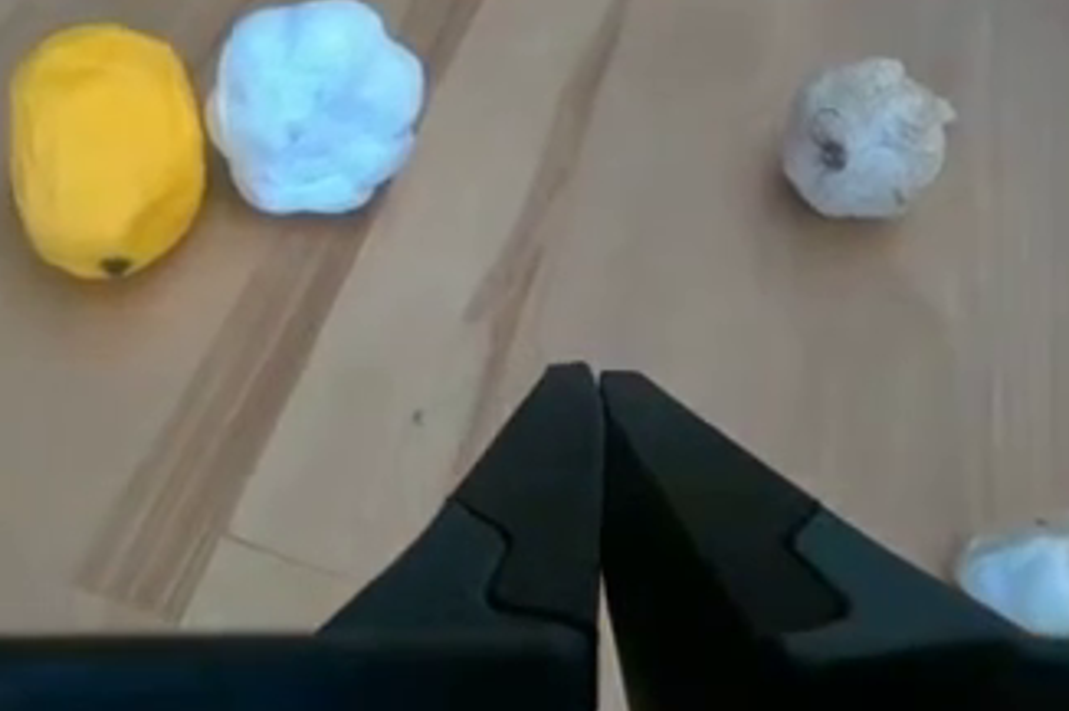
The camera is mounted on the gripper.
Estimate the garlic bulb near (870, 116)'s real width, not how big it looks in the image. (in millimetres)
roughly 42 mm
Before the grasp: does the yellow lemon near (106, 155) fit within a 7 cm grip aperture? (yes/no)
yes
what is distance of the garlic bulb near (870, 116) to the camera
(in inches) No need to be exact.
roughly 11 in
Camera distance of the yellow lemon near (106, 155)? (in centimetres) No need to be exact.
roughly 25 cm
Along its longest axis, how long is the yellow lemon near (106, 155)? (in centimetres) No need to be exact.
roughly 6 cm
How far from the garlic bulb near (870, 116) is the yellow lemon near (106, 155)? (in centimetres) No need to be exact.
roughly 19 cm
